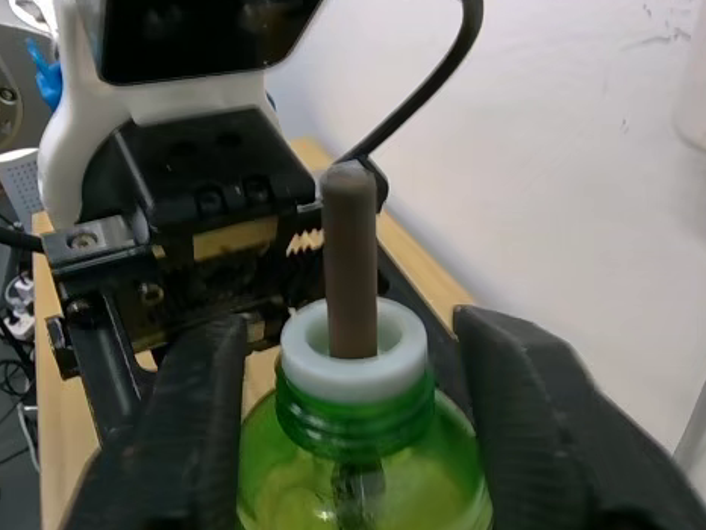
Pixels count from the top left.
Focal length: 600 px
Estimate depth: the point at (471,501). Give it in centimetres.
9.6 cm
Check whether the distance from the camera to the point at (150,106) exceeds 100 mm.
yes
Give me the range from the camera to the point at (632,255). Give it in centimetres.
30.4 cm
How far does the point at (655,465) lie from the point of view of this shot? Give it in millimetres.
64 mm
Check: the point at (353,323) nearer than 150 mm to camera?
yes
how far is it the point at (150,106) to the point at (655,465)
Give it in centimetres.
11.4 cm
